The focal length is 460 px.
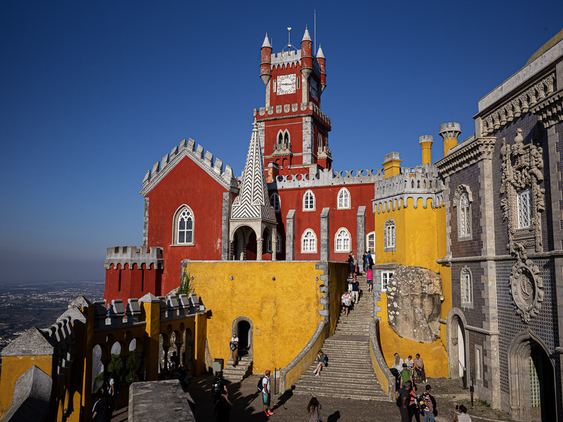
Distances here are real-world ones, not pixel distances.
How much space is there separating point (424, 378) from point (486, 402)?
2.50 metres

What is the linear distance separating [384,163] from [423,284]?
701 centimetres

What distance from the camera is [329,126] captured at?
138ft

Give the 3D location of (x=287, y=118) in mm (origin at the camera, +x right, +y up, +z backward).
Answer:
(498, 7775, -38781)

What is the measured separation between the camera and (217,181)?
28256mm

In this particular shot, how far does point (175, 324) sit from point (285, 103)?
25028 millimetres

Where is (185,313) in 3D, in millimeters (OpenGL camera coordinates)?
(-4309, -4616, -20811)

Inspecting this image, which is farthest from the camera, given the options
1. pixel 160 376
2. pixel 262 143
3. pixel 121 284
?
pixel 262 143

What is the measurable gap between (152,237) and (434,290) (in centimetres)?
1780

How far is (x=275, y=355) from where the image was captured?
21313mm

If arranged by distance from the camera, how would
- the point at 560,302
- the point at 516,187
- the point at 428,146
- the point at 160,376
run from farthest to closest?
1. the point at 428,146
2. the point at 160,376
3. the point at 516,187
4. the point at 560,302

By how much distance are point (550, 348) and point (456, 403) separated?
4.41 metres

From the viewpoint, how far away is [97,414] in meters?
11.2

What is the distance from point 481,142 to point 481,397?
29.6 feet

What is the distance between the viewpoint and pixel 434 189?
2073 cm

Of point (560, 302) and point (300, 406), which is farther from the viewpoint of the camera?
point (300, 406)

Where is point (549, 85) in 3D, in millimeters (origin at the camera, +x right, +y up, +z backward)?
(7708, 3620, -13063)

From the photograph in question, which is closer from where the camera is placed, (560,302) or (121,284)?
(560,302)

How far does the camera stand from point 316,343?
62.8ft

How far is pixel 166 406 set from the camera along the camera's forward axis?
521cm

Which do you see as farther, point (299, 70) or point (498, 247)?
point (299, 70)

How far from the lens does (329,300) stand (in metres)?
21.2

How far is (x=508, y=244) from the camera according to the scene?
15.1 metres
